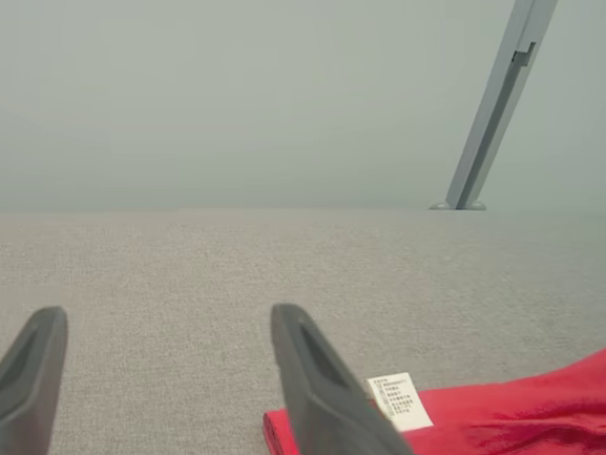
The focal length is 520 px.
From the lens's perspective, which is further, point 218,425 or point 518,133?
point 518,133

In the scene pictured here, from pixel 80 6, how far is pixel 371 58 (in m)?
0.421

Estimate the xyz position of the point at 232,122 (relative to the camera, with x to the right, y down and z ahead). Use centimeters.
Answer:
(-10.6, -15.8, 79.2)

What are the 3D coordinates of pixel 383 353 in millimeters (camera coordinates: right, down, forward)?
(53, 84, 353)

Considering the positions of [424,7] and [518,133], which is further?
[518,133]

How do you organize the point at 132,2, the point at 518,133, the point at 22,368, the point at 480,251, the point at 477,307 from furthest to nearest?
the point at 518,133
the point at 132,2
the point at 480,251
the point at 477,307
the point at 22,368

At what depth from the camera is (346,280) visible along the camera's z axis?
1.407 ft

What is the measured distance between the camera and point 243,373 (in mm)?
313

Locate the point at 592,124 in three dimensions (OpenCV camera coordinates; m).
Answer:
(0.479, -0.169, 1.009)

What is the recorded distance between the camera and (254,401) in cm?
29.5

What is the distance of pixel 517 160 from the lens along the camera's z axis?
0.990m

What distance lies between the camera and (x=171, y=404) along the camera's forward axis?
280mm

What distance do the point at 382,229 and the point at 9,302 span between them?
1.144ft

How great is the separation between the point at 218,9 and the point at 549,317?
551mm

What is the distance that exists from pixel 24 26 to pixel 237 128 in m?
0.330

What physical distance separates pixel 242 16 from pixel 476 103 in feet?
1.334

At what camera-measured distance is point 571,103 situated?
0.974m

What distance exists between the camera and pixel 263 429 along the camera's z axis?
0.916ft

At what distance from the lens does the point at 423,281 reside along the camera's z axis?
0.446m

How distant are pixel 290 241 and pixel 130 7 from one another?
1.381 ft

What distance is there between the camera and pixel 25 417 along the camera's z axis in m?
0.066

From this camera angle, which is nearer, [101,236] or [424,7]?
[101,236]

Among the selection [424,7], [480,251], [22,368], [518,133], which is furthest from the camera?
[518,133]
